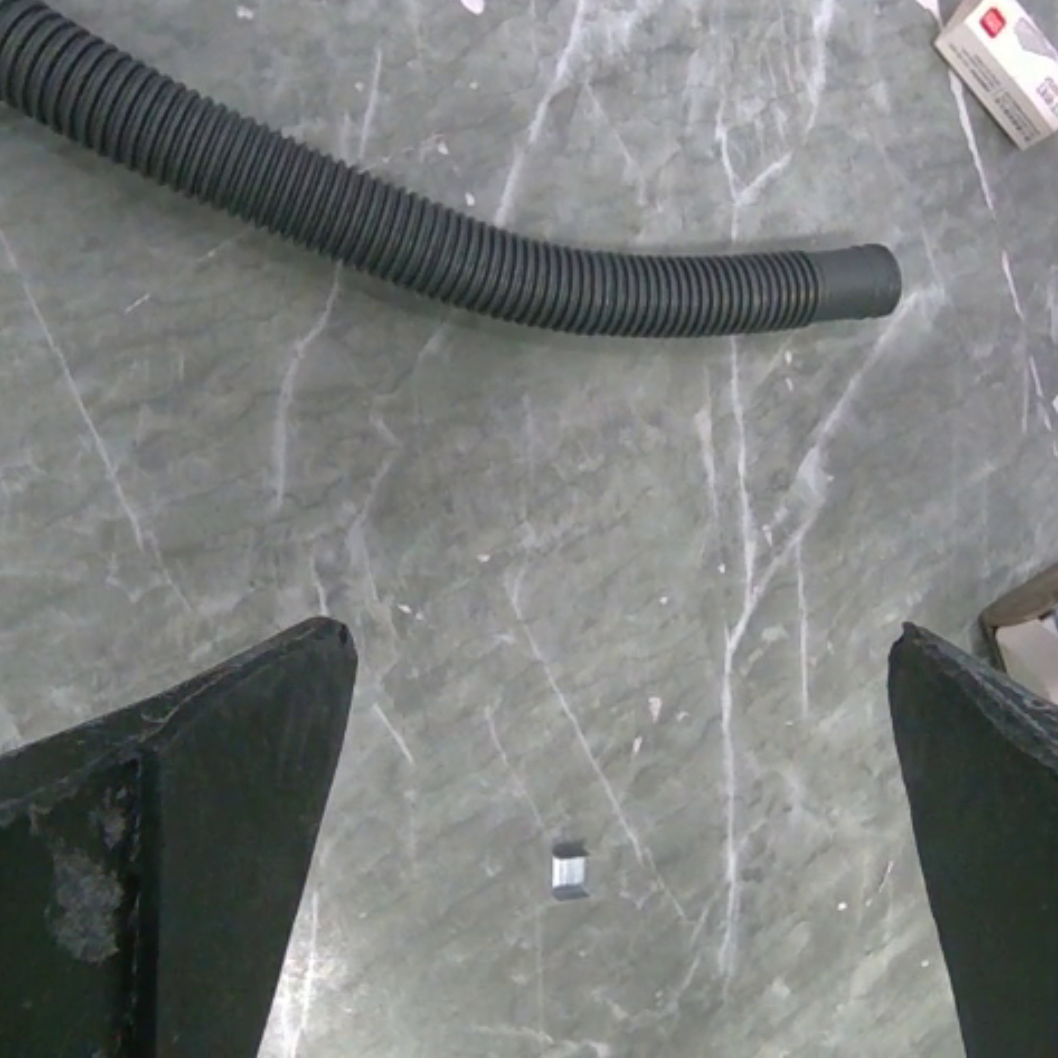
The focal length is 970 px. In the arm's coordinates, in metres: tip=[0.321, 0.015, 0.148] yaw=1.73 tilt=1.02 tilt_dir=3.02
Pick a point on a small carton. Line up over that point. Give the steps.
Small carton: at (996, 50)
Spot straight below the gripper: (438, 617)
Error right in the picture ≈ 0.191 m
Error up in the picture ≈ 0.205 m
Picture right, in the arm's axes = (cos(yaw), sin(yaw)) = (cos(1.73), sin(1.73)) = (-0.159, 0.987)
Picture up, in the arm's axes = (-sin(yaw), cos(yaw)) = (-0.987, -0.159)
Move = error right × picture right + error up × picture up = 0.191 × (-0.159, 0.987) + 0.205 × (-0.987, -0.159) = (-0.233, 0.156) m
Goal = tip + move = (0.321, 0.015) + (-0.233, 0.156) = (0.088, 0.171) m
Distance to move = √((-0.233)² + 0.156²) = 0.280 m
Lined up to begin with (within 0.02 m)? 0.280 ≥ 0.02, so no
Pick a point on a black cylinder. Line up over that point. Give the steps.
Black cylinder: at (522, 280)
Spot straight below the gripper: (438, 617)
Error right in the picture ≈ 0.016 m
Error up in the picture ≈ 0.094 m
Picture right, in the arm's axes = (cos(yaw), sin(yaw)) = (cos(1.73), sin(1.73)) = (-0.159, 0.987)
Picture up, in the arm's axes = (-sin(yaw), cos(yaw)) = (-0.987, -0.159)
Move = error right × picture right + error up × picture up = 0.016 × (-0.159, 0.987) + 0.094 × (-0.987, -0.159) = (-0.095, 0.001) m
Goal = tip + move = (0.321, 0.015) + (-0.095, 0.001) = (0.226, 0.016) m
Distance to move = √((-0.095)² + 0.001²) = 0.095 m
Lined up to begin with (within 0.02 m)? 0.095 ≥ 0.02, so no
